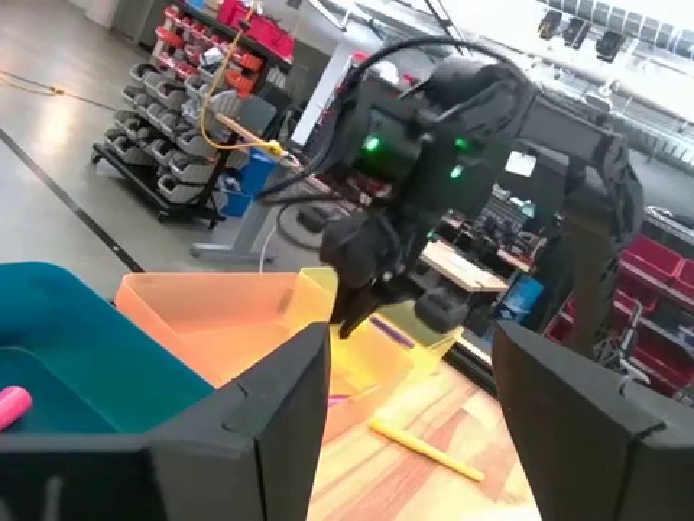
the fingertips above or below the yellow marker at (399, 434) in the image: above
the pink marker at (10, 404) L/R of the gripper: left
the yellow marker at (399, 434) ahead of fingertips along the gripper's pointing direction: 30.0 cm
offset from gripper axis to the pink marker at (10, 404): left: 21.8 cm, down: 11.1 cm
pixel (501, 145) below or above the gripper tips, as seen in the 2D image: above
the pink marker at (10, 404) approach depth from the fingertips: 12.5 cm
